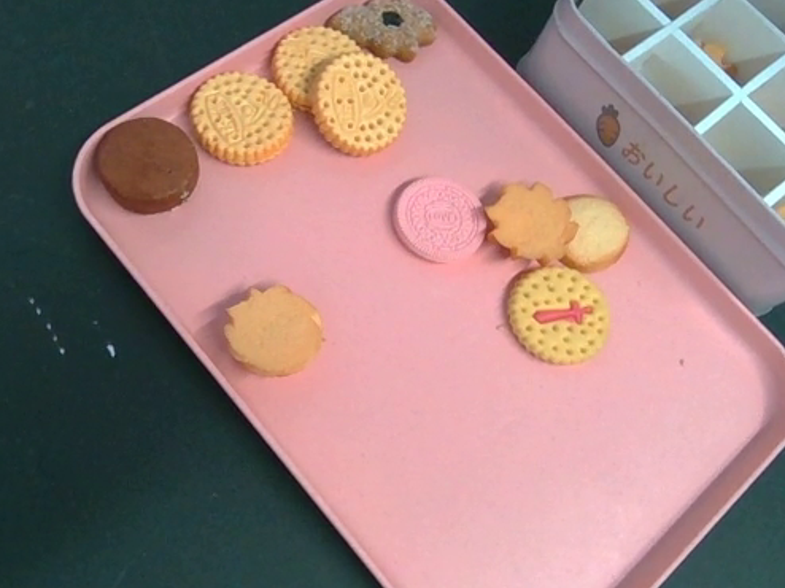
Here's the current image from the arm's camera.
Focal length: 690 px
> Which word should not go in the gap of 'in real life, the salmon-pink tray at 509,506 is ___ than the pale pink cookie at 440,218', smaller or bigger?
Smaller
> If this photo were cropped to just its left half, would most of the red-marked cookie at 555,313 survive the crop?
No
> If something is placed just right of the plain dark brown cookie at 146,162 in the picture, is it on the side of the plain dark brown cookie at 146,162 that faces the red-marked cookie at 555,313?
Yes
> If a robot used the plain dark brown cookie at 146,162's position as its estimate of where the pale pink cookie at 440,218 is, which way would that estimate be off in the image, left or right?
Left
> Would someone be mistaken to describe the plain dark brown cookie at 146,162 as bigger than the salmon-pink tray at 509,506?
Yes
